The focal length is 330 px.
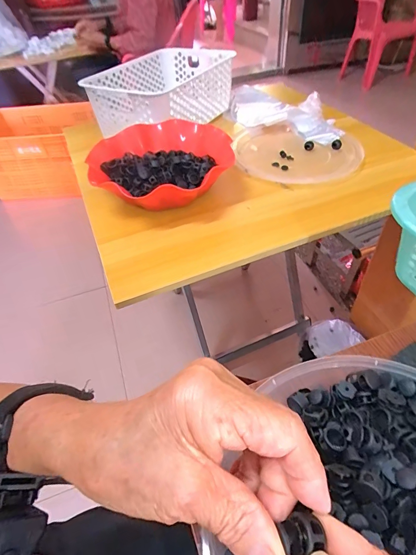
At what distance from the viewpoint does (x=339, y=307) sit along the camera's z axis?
1049 mm

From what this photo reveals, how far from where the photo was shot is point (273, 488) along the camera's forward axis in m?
0.153

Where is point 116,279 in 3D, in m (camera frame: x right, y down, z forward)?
(-0.118, 0.003, 0.422)

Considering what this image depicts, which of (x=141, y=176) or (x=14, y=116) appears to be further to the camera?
(x=14, y=116)

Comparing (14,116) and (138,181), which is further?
(14,116)

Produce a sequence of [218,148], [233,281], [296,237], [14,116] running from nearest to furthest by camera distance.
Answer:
1. [296,237]
2. [218,148]
3. [233,281]
4. [14,116]

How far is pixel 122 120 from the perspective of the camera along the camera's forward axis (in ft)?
2.274

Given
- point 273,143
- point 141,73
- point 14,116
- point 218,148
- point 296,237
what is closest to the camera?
point 296,237

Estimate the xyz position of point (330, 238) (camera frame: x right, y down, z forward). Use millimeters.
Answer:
(466, -147, 1240)

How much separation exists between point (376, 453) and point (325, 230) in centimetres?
31.4

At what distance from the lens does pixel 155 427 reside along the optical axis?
0.449 ft

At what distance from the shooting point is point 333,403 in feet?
0.890

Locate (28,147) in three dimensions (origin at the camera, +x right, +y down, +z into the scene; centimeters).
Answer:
(-75.6, -54.8, 136.8)

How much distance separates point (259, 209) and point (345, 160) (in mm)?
213

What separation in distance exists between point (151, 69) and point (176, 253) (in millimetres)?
626

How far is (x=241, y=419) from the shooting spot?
13.1cm

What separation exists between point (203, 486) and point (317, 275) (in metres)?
1.118

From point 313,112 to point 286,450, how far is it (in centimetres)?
71.5

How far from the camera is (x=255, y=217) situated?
1.612ft

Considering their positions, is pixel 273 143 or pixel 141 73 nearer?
pixel 273 143

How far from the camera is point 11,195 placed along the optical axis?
1663mm

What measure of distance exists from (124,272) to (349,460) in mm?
320

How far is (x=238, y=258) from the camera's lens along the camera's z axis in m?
0.437
